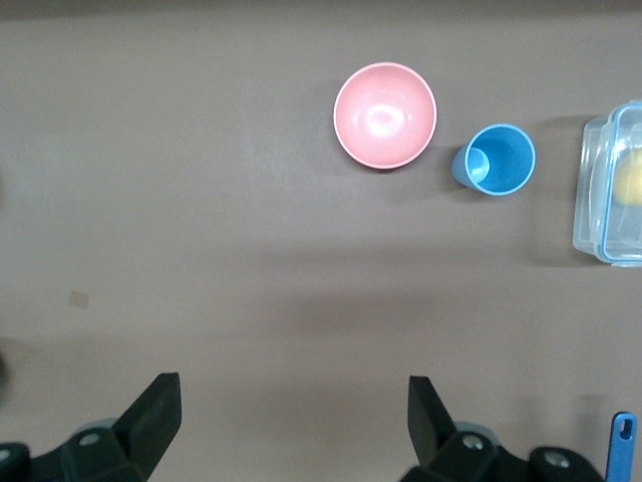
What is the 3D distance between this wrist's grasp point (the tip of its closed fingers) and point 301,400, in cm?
48.9

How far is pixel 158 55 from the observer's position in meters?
0.563

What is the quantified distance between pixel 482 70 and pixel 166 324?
1.986 ft

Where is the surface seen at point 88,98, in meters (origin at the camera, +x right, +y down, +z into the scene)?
(-0.351, -0.215, 0.574)

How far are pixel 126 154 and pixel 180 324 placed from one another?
0.273 meters

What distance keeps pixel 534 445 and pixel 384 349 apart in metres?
0.285

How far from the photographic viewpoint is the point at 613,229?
1.708ft

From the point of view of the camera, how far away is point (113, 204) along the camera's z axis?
59.1cm

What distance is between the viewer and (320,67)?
556mm

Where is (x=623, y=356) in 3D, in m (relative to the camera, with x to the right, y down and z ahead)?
(0.457, 0.174, 0.586)

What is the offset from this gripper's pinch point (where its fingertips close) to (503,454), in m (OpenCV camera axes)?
(0.059, -0.003, -0.060)

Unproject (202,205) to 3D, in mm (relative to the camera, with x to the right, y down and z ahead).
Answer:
(-183, -56, 585)

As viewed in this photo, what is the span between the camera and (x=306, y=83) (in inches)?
22.01

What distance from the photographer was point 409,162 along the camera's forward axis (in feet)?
1.855

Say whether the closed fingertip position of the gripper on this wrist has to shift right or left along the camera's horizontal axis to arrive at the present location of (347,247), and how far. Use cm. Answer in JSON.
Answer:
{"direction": "right", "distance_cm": 4.7}

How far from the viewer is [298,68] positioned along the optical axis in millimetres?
557

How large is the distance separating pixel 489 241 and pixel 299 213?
11.20 inches

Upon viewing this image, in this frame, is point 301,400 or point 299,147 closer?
point 299,147

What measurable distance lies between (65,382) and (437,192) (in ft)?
2.180

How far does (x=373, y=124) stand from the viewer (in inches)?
21.66

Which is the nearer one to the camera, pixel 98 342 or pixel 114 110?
pixel 114 110

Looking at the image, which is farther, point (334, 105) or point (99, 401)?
point (99, 401)

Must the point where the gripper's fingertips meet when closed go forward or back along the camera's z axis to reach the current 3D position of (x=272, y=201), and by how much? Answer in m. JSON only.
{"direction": "forward", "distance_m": 0.416}

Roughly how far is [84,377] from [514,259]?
2.302 feet

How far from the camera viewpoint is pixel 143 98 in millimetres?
571
